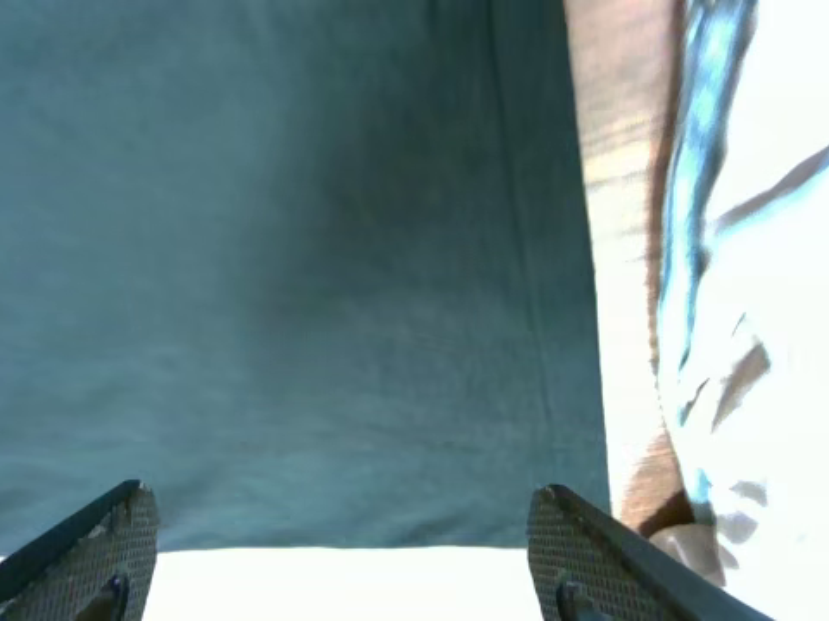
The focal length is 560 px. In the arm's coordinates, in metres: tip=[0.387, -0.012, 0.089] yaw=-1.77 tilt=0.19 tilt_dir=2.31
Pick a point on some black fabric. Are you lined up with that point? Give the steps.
Black fabric: pixel (194, 256)
Spot straight below the gripper: (377, 251)
Error right in the picture: about -0.061 m
Error up in the picture: about -0.006 m
Picture right, in the arm's axes = (cos(yaw), sin(yaw)) = (cos(-1.77), sin(-1.77)) = (-0.198, -0.980)
Picture up, in the arm's axes = (-sin(yaw), cos(yaw)) = (0.980, -0.198)
Move = error right * picture right + error up * picture up = -0.061 * (-0.198, -0.980) + (-0.006) * (0.980, -0.198) = (0.006, 0.061) m
Target = tip + move = (0.387, -0.012) + (0.006, 0.061) = (0.393, 0.049) m
Distance to move = sqrt(0.006^2 + 0.061^2) = 0.061 m
Lined up (within 0.02 m)? 0.061 >= 0.02, so no
